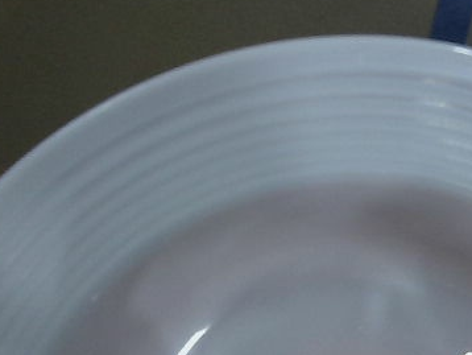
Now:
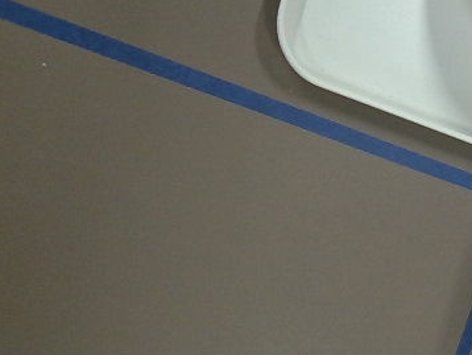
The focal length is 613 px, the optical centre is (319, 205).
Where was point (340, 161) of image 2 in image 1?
out of view
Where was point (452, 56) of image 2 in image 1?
out of view
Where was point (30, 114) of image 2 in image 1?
out of view
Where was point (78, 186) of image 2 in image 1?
out of view
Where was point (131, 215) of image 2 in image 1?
out of view
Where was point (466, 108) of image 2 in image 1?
out of view
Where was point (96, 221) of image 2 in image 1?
out of view
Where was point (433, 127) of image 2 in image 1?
out of view
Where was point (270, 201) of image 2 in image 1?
out of view
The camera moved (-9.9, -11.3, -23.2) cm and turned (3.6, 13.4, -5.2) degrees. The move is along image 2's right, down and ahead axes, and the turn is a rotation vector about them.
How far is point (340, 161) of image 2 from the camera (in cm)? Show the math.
Match in image 1: out of view, so can't triangulate
Depth ~ 36.1 cm
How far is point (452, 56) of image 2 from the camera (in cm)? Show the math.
Match in image 1: out of view, so can't triangulate
Depth ~ 37.2 cm
